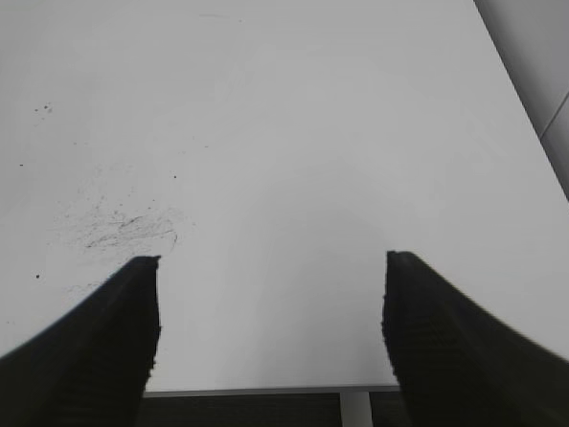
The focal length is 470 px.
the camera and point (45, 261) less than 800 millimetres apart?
Yep
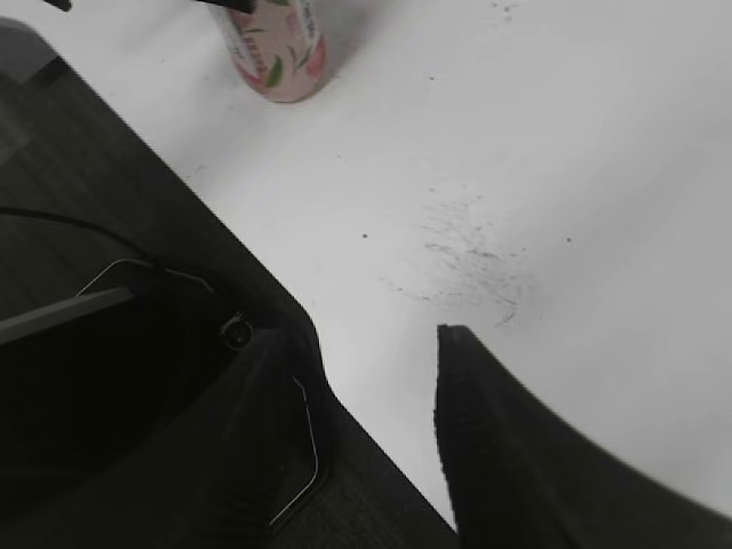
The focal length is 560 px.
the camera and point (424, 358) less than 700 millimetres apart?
Yep
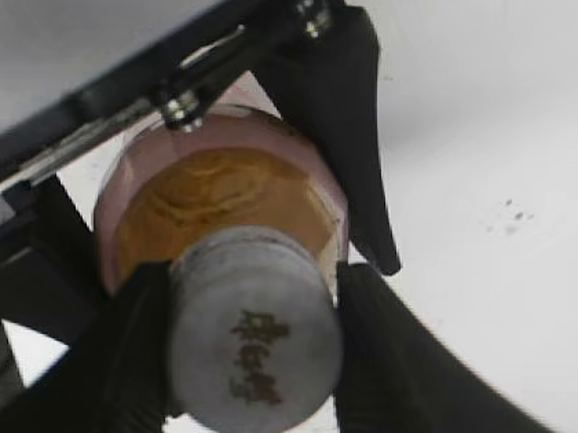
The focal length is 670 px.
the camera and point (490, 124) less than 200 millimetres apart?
Nope
